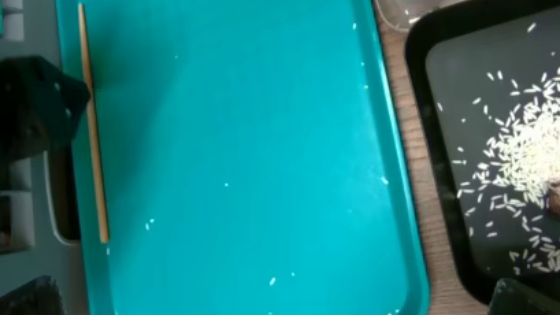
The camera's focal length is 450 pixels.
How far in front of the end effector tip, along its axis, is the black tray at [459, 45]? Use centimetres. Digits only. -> 24
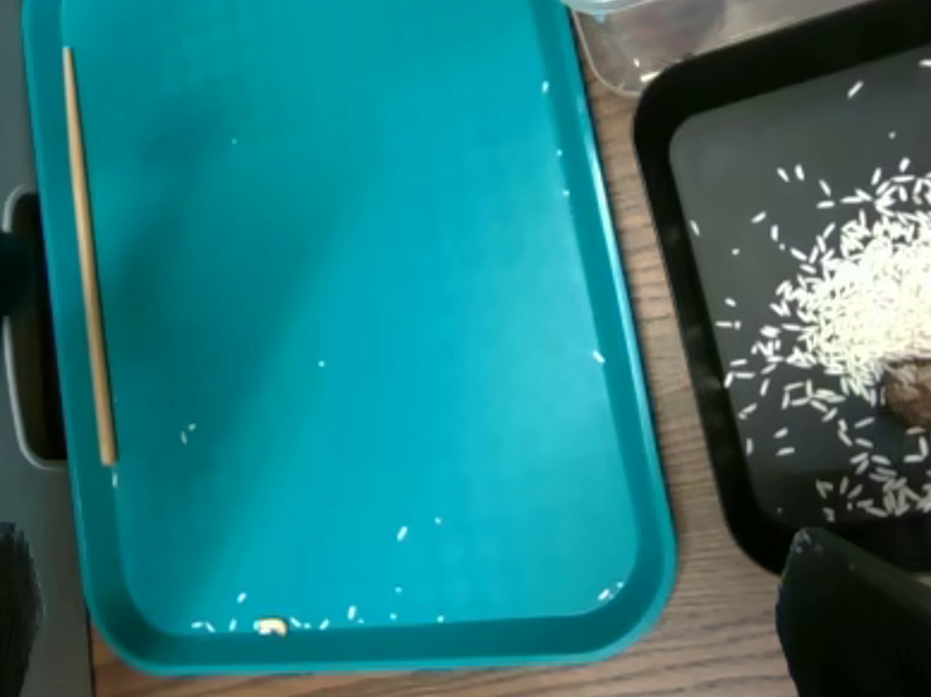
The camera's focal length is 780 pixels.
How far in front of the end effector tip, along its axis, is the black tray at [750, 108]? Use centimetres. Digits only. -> 24
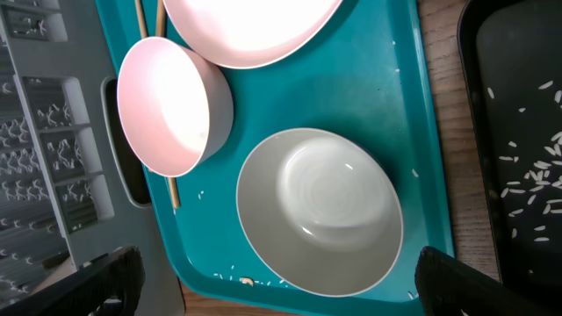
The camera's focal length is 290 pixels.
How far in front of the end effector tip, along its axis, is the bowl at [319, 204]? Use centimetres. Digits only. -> 13
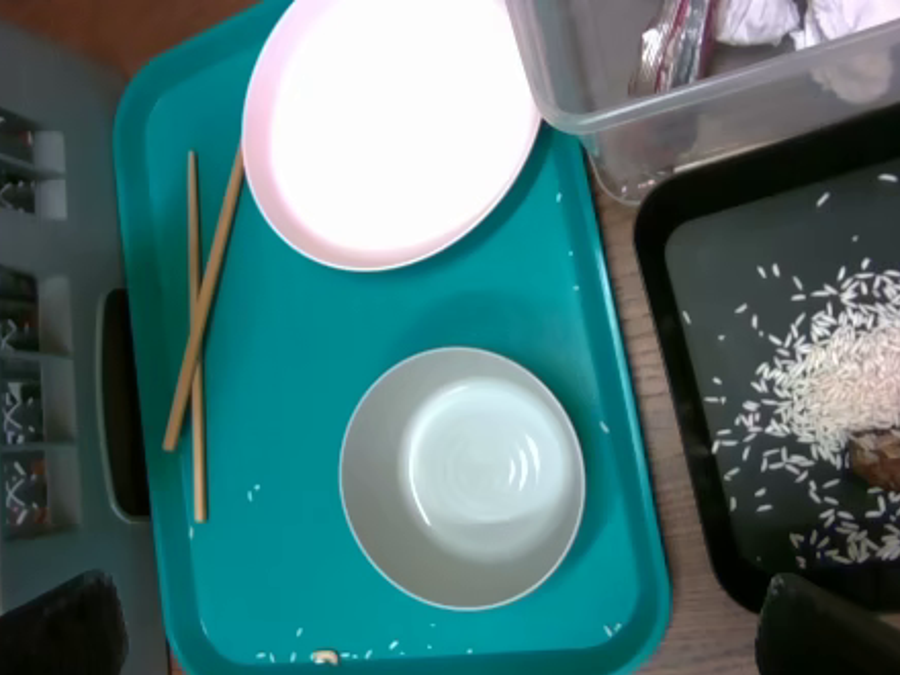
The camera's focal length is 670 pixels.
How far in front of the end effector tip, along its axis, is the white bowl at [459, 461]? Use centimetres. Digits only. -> 22
